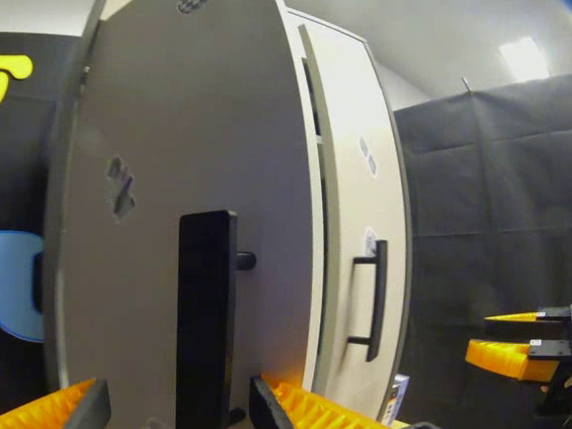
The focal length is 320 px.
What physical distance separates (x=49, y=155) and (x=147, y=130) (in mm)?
688

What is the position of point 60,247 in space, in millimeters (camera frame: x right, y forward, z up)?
(-231, 266, -38)

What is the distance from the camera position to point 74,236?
0.261 metres

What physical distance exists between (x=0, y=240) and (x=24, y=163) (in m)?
0.249

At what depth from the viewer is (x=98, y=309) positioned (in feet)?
0.741

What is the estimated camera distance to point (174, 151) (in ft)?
0.676

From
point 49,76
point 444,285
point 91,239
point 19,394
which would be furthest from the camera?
point 444,285

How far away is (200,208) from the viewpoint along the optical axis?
0.187m

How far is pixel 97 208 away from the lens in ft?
0.803

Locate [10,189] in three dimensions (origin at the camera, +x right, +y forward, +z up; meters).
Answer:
(-0.686, 0.577, 0.090)

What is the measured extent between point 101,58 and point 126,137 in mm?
176

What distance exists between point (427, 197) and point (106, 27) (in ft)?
4.446

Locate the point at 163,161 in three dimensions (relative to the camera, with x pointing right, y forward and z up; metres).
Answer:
(-0.085, 0.210, 0.044)

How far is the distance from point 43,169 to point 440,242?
4.858 feet

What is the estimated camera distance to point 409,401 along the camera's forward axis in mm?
1156

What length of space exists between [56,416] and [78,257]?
8.62 inches

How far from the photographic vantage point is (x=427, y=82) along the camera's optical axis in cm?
245.8

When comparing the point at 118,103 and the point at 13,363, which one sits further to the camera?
the point at 13,363

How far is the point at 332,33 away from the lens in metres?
0.537

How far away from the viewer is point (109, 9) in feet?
1.068

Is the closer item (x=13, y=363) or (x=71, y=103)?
(x=71, y=103)

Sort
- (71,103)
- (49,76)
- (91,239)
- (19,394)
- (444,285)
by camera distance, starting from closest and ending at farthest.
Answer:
(91,239)
(71,103)
(19,394)
(49,76)
(444,285)

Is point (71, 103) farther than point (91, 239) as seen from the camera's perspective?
Yes
